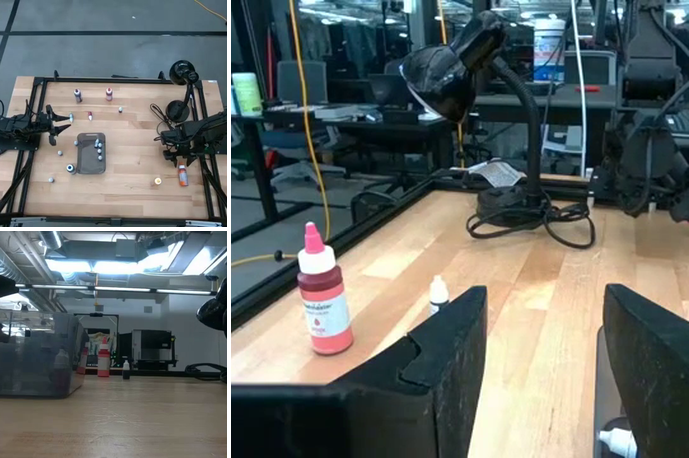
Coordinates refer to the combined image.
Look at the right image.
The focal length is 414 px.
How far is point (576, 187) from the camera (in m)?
0.798
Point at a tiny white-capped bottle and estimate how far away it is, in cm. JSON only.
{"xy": [439, 293], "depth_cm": 40.5}
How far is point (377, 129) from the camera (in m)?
2.171
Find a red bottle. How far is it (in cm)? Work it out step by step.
Position in the image: (324, 306)
Endpoints: (309, 222), (334, 354)
Span in pixels = sqrt((334 - 309)**2 + (354 - 222)**2) = 134 px
Actual span ~ 11.9 cm
Depth = focal length * actual span / span in pixels = 414 * 11.9 / 134 = 36.8 cm
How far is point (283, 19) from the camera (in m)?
3.521
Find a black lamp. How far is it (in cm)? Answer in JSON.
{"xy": [464, 64], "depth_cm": 60.8}
